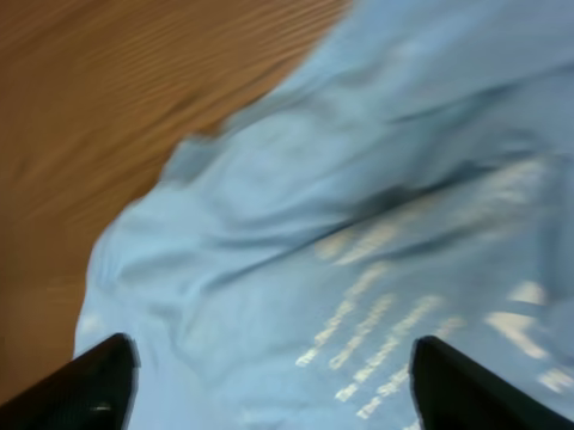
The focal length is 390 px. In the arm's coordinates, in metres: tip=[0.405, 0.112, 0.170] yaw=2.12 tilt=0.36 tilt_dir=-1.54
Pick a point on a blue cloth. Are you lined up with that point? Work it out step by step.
Blue cloth: at (417, 201)
Spot straight below the gripper: (358, 204)
Offset right in the image ≈ 0.037 m
Offset up in the image ≈ 0.004 m
Image right, in the arm's axes = (cos(yaw), sin(yaw)) = (cos(2.12), sin(2.12)) = (-0.522, 0.853)
Image up, in the arm's axes = (-sin(yaw), cos(yaw)) = (-0.853, -0.522)
Move = offset right × image right + offset up × image up = 0.037 × (-0.522, 0.853) + 0.004 × (-0.853, -0.522) = (-0.023, 0.029) m
New position = tip + move = (0.405, 0.112) + (-0.023, 0.029) = (0.382, 0.141) m
Distance to move = √((-0.023)² + 0.029²) = 0.037 m
Lined up (within 0.02 m)? 0.037 ≥ 0.02, so no
